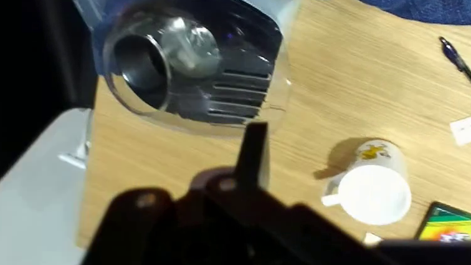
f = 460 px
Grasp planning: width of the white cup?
I'd estimate 92mm.
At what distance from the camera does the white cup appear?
The camera is 626mm from the white cup.
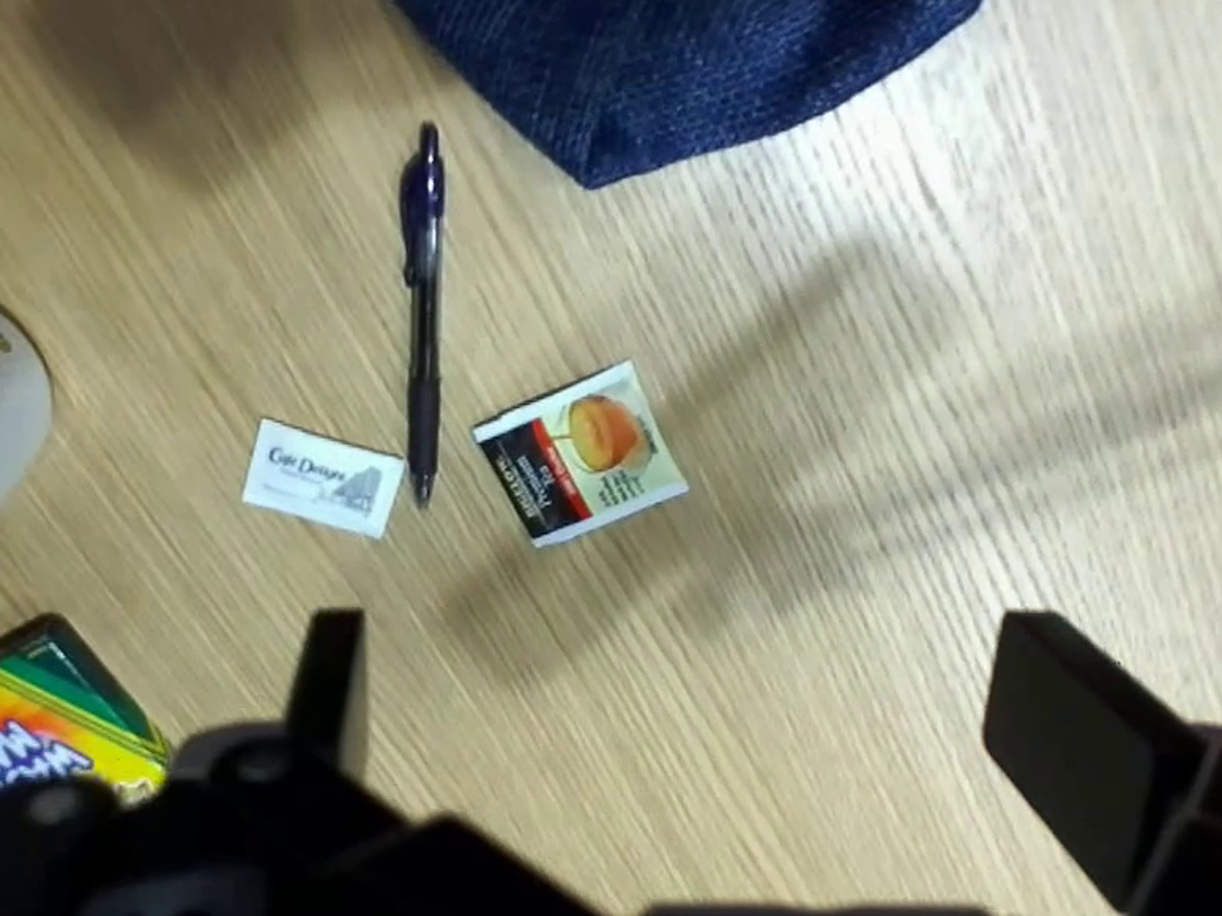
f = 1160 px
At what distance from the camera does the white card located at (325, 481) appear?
The camera is 451mm from the white card located at (325, 481).
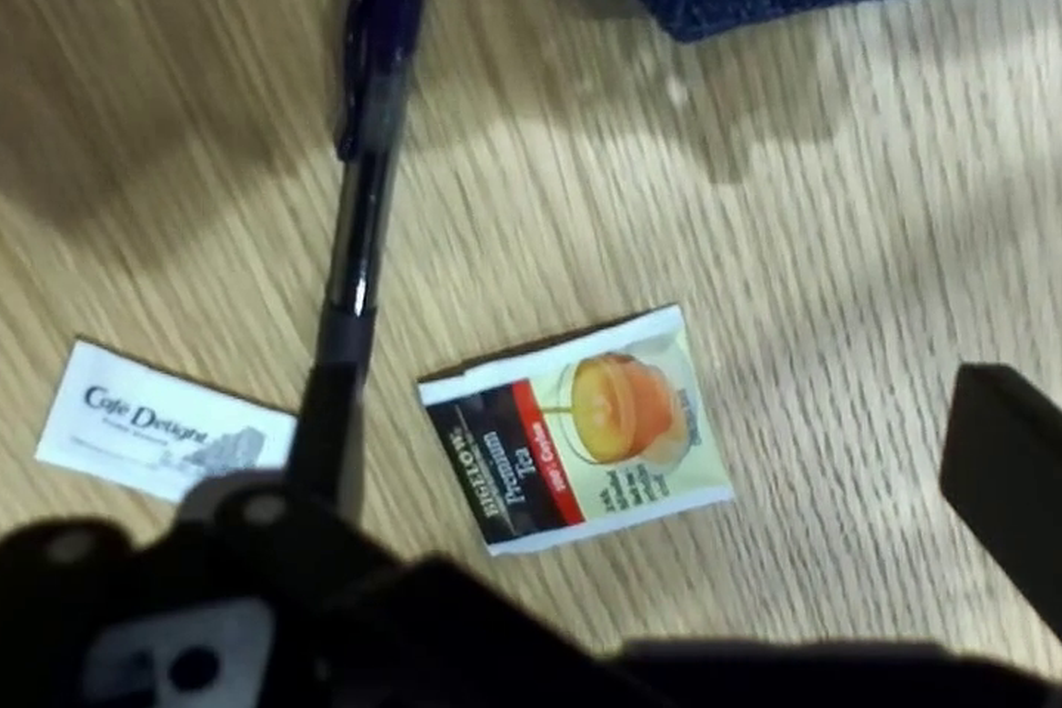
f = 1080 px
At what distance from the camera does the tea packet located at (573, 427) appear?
The camera is 261mm from the tea packet located at (573, 427).
